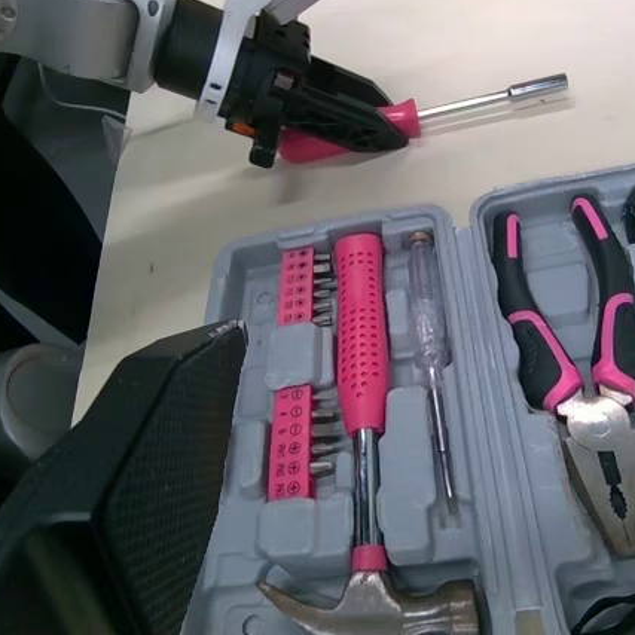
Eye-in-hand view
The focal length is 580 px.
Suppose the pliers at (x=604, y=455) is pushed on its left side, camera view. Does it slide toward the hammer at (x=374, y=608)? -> no
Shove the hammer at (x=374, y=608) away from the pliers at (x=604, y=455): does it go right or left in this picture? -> left
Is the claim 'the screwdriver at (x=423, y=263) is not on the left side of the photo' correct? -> yes
